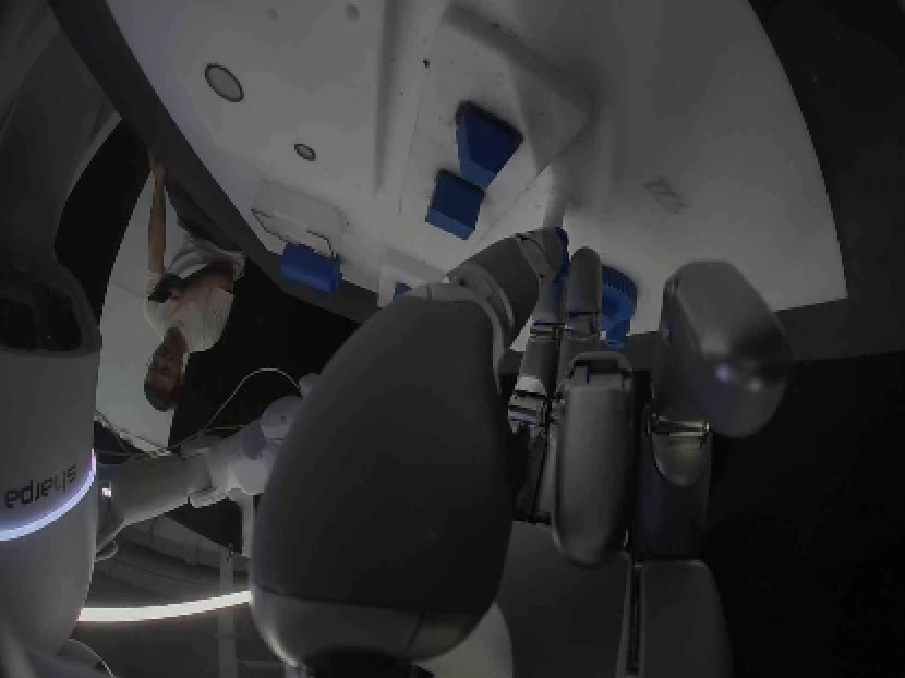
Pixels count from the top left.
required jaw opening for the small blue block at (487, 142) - 1.7 centimetres.
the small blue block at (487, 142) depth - 9.1 centimetres.
